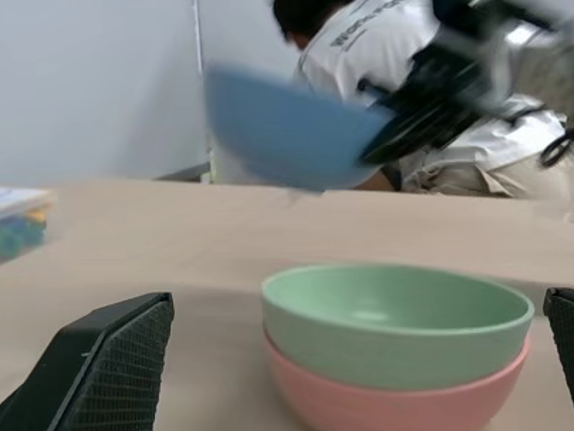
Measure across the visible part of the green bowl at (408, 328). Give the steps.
Actual span ~ 11.9 cm
Edges: (265, 316), (524, 339)
Apparent span = sqrt((524 - 265)**2 + (339 - 316)**2) = 260 px
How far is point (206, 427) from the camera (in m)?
0.30
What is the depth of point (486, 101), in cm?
36.5
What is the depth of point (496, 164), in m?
0.97
